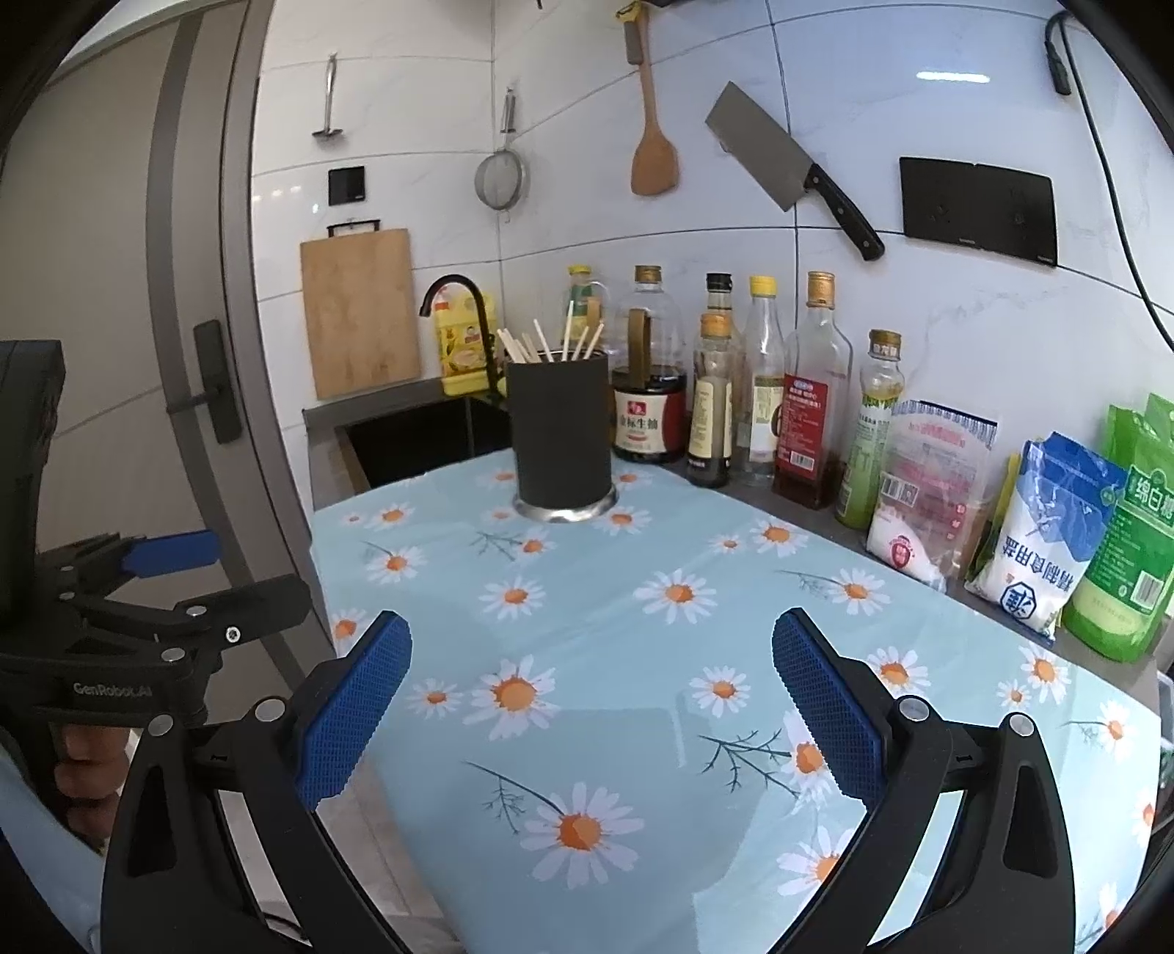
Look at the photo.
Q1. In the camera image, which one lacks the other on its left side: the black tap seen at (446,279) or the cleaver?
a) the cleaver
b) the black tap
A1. b)

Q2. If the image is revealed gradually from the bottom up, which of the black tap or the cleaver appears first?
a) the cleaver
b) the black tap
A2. b)

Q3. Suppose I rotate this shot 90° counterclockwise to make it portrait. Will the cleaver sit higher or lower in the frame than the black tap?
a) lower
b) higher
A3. b)

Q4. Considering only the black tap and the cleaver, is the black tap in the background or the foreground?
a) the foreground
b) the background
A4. b)

